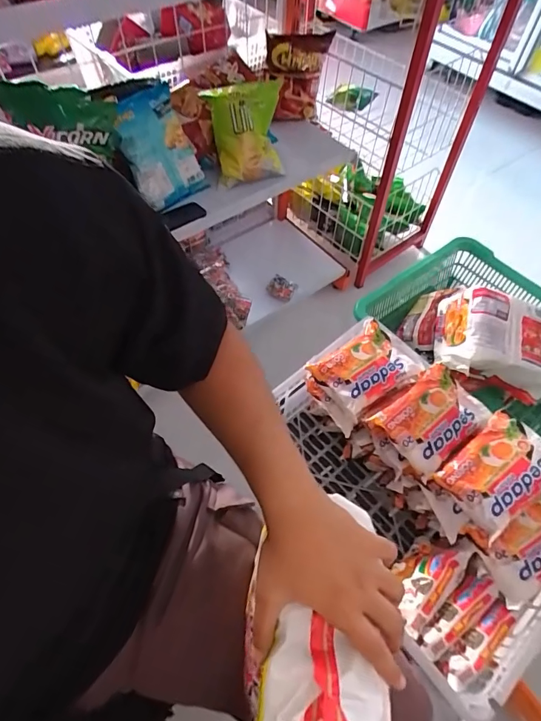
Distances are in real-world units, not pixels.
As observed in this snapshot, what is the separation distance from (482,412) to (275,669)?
444 mm

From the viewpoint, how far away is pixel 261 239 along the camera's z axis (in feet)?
5.170

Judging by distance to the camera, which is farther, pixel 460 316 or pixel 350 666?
pixel 460 316

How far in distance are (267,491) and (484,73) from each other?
1.293m

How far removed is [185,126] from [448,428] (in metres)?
0.852

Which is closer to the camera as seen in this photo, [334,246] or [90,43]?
[90,43]

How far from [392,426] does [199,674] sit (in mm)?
361

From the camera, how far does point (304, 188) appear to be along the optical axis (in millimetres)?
1460

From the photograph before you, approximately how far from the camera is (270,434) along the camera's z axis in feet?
1.171

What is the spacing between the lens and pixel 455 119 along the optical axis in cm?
123.7

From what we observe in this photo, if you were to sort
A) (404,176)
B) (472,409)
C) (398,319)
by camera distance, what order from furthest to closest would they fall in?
(404,176)
(398,319)
(472,409)

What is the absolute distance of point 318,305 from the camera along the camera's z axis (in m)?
1.428

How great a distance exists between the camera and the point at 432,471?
557mm

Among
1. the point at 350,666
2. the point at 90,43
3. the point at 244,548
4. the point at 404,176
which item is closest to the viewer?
the point at 350,666

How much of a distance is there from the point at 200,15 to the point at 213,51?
0.256ft

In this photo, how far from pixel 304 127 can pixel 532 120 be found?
154.4 centimetres

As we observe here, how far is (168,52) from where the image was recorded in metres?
1.012

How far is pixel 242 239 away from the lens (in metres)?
1.595

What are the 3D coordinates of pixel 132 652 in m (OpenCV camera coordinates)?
(-0.131, 0.277, 0.394)

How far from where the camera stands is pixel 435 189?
1.382 meters

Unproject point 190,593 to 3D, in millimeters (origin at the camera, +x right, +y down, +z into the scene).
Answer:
(-81, 236, 422)

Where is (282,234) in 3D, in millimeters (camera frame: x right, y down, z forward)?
(44, -470, 1547)

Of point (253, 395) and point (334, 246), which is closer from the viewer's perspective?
point (253, 395)
